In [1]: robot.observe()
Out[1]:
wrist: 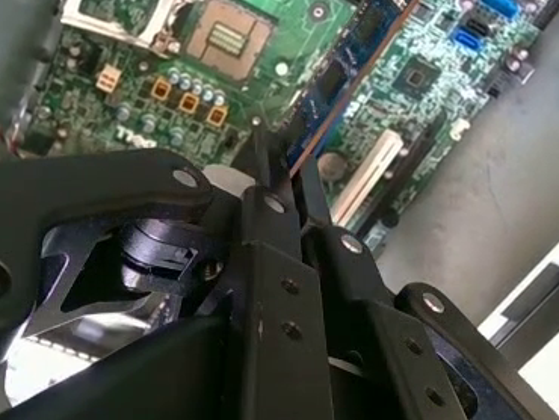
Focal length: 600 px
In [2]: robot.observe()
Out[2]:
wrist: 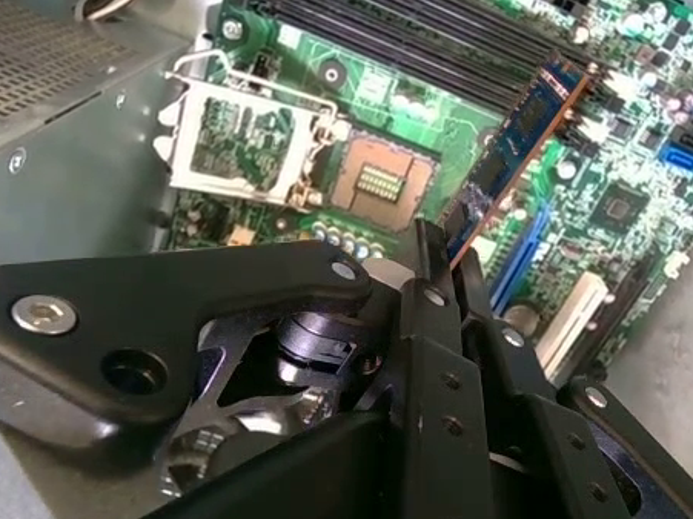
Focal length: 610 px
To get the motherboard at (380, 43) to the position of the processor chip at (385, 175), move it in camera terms 0.0 inches to the right, 1.9 inches down and 1.3 inches forward.
